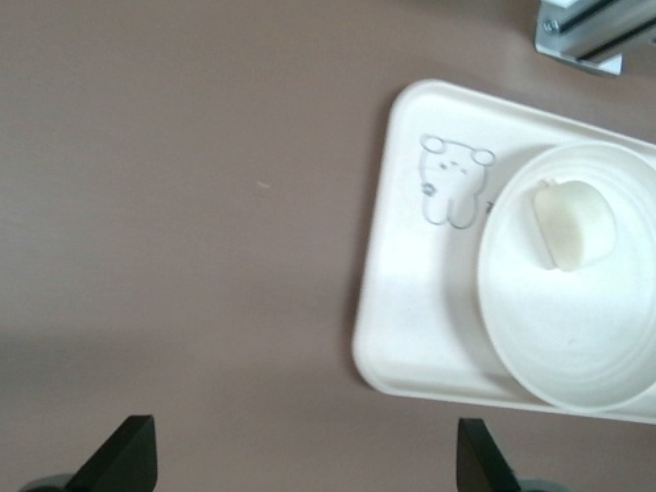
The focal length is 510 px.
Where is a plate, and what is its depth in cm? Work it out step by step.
Location: (588, 335)
Edges: (589, 143), (589, 410)
Size in the image = 410 - 143 = 267 px
True size ≈ 21.2 cm
Depth = focal length * true size / size in the image = 510 * 21.2 / 267 = 40.5 cm
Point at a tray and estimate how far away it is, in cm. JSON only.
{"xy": [423, 347], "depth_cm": 37.1}
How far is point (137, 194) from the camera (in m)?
0.322
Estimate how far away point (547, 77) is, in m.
0.407
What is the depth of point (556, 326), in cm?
40.1
